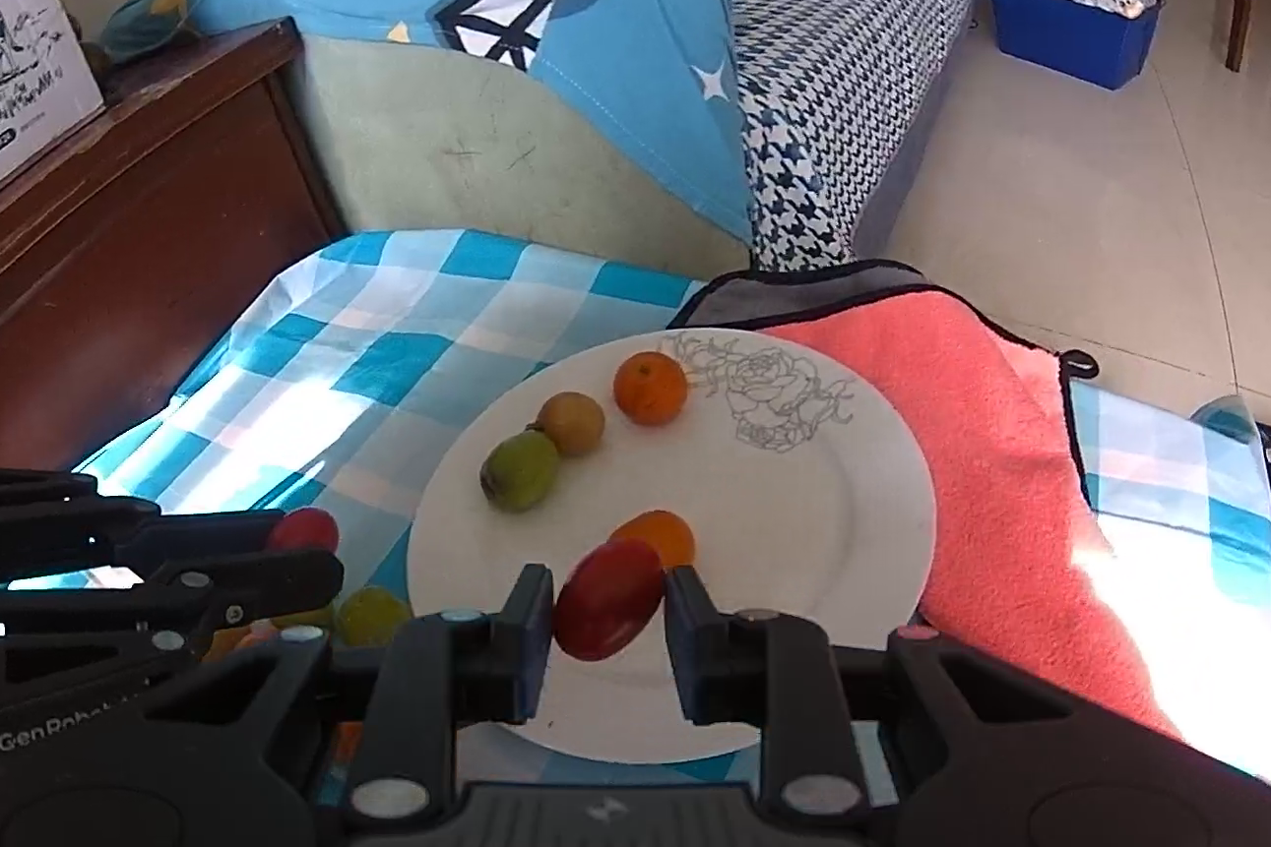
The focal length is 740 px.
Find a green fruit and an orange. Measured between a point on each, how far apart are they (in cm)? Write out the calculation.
Green fruit: at (518, 475), depth ~ 28.9 cm
Orange: at (650, 382), depth ~ 30.8 cm
Gap across the image ~ 6.5 cm
Depth gap = 30.8 - 28.9 = 1.9 cm
Distance = sqrt(gap across the image**2 + depth gap**2) = sqrt(6.5**2 + 1.9**2) = 6.8 cm
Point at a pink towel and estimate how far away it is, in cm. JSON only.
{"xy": [978, 399], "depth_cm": 26.6}
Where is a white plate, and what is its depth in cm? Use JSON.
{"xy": [797, 479], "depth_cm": 28.2}
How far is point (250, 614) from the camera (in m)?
0.159
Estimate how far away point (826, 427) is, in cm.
29.0
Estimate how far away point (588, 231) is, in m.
0.431
